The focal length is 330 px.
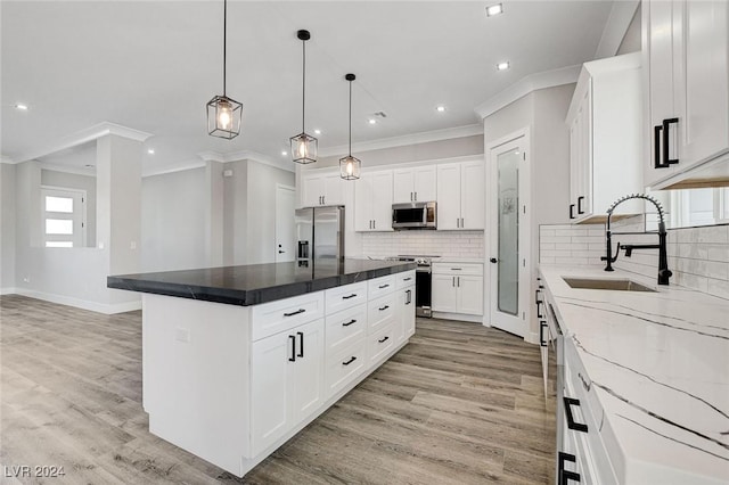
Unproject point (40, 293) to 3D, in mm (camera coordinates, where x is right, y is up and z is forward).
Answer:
(-6526, -1021, 6605)

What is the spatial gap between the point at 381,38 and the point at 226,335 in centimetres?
278

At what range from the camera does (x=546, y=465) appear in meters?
1.68

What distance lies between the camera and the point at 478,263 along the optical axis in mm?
4637

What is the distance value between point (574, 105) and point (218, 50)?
335cm

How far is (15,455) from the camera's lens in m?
1.78

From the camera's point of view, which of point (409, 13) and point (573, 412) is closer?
point (573, 412)

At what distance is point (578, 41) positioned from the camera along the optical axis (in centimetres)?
301

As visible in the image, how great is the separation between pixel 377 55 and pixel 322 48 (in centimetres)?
53

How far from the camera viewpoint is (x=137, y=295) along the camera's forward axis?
19.2 ft

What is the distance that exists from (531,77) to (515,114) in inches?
17.3

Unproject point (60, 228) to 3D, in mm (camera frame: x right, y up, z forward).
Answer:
(-6930, 325, 7488)

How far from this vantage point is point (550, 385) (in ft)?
5.78

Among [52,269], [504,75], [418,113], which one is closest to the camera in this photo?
[504,75]

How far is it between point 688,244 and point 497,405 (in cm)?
149

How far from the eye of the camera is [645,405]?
1.69 ft

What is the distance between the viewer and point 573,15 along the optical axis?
266cm

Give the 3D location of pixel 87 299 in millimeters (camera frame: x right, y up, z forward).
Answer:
(-4746, -984, 5613)

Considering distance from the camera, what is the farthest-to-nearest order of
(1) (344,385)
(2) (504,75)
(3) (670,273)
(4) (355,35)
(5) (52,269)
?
(5) (52,269) > (2) (504,75) > (4) (355,35) > (1) (344,385) > (3) (670,273)

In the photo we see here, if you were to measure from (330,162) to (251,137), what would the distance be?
4.86ft

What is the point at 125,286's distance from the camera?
1795 mm

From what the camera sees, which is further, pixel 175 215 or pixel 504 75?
pixel 175 215

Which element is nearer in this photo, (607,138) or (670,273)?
(670,273)
